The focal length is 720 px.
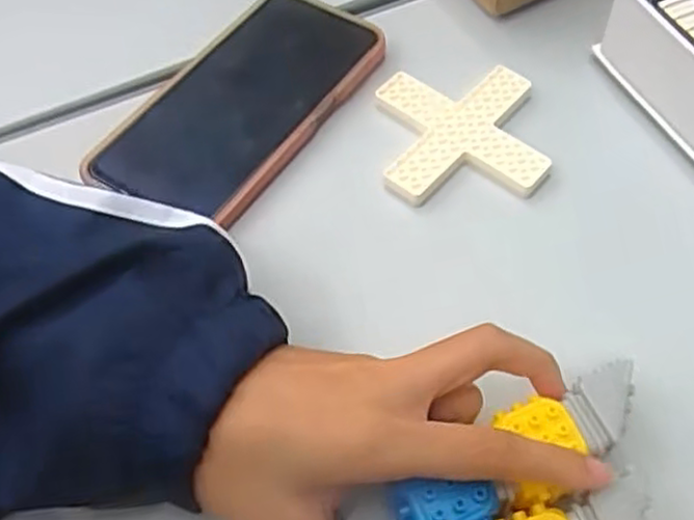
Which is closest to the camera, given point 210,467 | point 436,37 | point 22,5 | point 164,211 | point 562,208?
point 210,467

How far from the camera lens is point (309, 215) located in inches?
14.54

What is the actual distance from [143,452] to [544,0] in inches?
14.04

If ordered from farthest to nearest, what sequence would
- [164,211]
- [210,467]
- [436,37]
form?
[436,37] > [164,211] > [210,467]

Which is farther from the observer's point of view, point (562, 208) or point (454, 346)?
point (562, 208)

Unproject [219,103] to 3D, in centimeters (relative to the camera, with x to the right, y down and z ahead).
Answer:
(-6.3, -8.1, 38.7)

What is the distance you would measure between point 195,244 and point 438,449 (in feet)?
0.420

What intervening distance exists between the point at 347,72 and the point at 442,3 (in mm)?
100

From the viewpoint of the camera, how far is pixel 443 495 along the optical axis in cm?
25.1

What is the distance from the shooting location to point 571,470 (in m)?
0.248

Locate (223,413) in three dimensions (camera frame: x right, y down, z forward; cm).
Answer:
(-4.0, 5.2, 25.5)

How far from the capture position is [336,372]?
0.263 m

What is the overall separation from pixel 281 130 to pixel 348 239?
7.0cm

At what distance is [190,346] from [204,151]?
0.149 m

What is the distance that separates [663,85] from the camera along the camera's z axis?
1.216 feet

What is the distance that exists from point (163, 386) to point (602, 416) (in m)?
0.163

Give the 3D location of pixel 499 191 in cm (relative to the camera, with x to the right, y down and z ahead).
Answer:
(8.0, -3.6, 36.7)

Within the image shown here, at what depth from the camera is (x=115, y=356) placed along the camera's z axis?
0.851ft

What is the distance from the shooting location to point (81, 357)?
0.859ft

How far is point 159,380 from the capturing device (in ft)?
0.826

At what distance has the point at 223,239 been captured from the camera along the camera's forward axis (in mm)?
308

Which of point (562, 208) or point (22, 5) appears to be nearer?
point (562, 208)

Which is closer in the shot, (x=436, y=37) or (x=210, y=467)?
(x=210, y=467)
